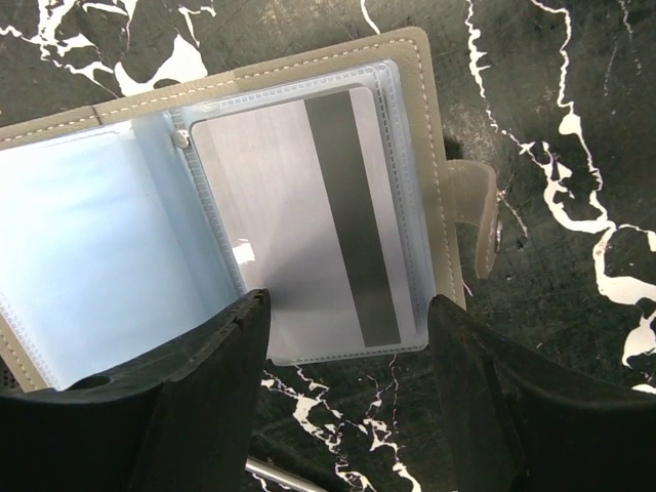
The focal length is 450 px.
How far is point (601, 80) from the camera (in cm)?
13.6
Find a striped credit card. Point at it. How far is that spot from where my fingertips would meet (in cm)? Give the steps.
Where the fingertips would meet: pixel (346, 303), depth ≈ 14.9 cm
Striped credit card: pixel (290, 154), depth ≈ 12.8 cm
Ahead = object depth − fingertip depth = 12.8 − 14.9 = -2.1 cm
Right of the fingertips ≈ -1.6 cm
Down from the fingertips ≈ -4.5 cm
Distance = √(ahead² + right² + down²) = √((-2.1)² + (-1.6)² + (-4.5)²) = 5.2 cm
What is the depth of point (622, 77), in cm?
13.6
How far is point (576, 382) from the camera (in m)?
0.075
